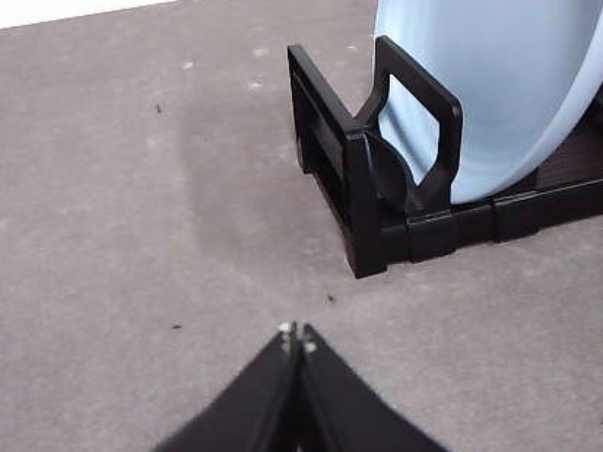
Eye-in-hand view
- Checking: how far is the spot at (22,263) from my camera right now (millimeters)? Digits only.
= 353
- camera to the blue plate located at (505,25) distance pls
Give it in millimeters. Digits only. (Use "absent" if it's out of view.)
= 324
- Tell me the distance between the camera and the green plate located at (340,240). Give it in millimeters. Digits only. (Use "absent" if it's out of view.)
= absent
